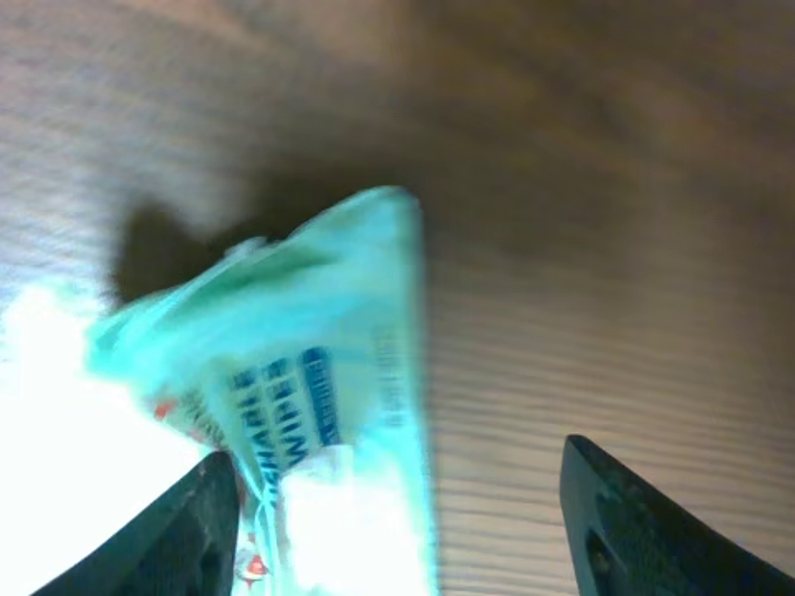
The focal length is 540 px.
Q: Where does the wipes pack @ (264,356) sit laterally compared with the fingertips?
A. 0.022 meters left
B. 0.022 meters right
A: A
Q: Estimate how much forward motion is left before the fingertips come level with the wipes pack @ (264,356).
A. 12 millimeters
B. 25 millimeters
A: A
